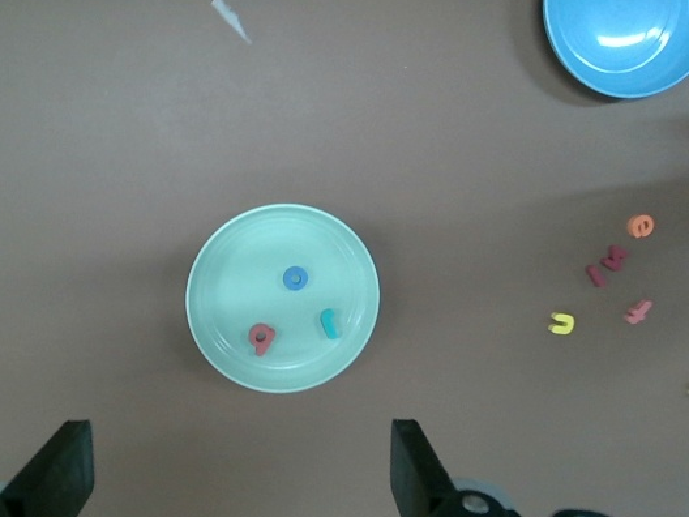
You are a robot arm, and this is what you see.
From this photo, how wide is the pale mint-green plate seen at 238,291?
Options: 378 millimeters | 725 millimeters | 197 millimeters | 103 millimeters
197 millimeters

